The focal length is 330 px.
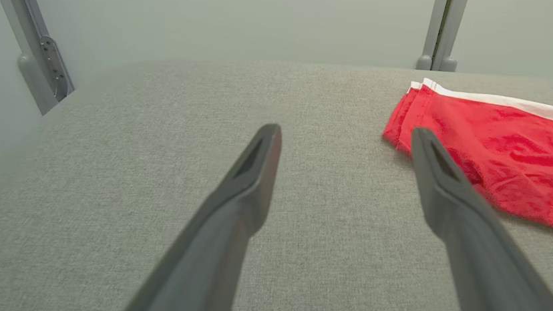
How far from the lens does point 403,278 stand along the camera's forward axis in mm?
229

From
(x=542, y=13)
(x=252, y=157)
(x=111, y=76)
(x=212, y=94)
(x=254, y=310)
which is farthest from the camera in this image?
(x=542, y=13)

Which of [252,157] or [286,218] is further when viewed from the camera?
[286,218]

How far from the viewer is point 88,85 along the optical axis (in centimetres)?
47.5

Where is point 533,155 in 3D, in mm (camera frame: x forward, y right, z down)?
(276, 245, 2)

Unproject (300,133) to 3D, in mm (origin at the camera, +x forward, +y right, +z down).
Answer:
(345, 25, -24)

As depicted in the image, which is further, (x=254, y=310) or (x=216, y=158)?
(x=216, y=158)

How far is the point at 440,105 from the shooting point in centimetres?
33.4

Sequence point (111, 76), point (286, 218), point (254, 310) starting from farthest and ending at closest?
point (111, 76)
point (286, 218)
point (254, 310)

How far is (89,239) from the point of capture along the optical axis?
0.271m

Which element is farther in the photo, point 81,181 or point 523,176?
point 81,181

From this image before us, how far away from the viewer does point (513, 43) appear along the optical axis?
744 millimetres

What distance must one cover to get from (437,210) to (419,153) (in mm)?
21

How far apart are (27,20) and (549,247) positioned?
3.438 ft

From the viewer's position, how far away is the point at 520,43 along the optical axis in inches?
29.17

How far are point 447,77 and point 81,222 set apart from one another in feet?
1.557

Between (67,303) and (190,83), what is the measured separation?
0.900ft

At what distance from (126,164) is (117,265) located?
104 millimetres

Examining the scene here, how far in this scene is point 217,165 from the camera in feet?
1.036

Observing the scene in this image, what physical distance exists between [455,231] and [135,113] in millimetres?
382

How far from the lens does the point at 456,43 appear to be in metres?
0.769

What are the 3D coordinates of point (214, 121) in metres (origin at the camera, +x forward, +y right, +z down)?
(0.367, -0.066, -0.037)

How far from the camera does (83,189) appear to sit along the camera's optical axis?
0.309 metres
